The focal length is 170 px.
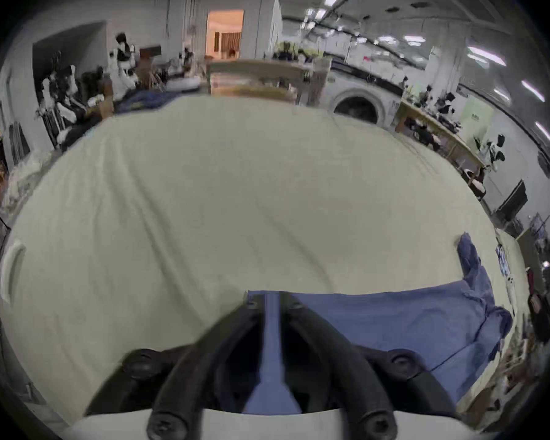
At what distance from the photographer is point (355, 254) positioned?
0.231 metres

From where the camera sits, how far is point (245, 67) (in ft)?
2.862

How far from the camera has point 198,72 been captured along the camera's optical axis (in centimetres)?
246.2

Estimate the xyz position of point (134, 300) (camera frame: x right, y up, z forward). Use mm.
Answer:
(-159, -93, 142)

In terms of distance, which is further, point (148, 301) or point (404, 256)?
point (404, 256)

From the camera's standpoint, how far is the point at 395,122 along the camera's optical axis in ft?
3.340

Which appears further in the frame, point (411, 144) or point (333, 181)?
point (411, 144)

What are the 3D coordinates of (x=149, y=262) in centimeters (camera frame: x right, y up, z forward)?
(-15.2, -5.2, 17.2)

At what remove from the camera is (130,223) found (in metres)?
0.194

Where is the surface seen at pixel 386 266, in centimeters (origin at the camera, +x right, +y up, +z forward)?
(16.9, -7.1, 22.5)

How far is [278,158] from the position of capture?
34.2 cm

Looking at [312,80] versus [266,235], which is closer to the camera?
[266,235]

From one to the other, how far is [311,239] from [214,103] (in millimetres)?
619

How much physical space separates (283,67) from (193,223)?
1190 millimetres

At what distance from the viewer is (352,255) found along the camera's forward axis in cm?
22.8

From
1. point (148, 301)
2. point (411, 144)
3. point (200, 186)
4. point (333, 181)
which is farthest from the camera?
point (411, 144)

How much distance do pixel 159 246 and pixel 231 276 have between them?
10.0 cm

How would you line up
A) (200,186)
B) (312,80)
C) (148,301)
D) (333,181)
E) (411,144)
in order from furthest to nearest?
1. (312,80)
2. (411,144)
3. (333,181)
4. (200,186)
5. (148,301)

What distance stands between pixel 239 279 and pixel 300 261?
0.078 metres

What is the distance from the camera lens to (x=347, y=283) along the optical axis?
202 mm

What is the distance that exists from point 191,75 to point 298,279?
3.903 m

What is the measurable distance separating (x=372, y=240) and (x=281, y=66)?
1.182 m

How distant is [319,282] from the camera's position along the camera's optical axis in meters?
0.199
